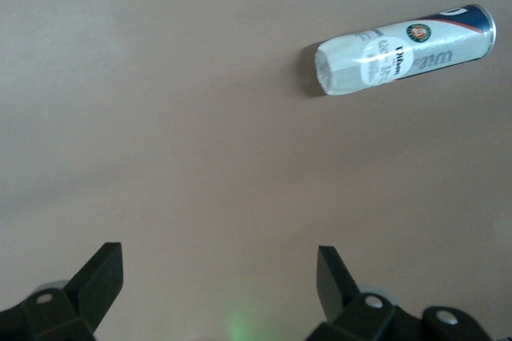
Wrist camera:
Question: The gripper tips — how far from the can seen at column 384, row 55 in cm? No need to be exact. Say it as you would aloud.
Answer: thirty-five centimetres

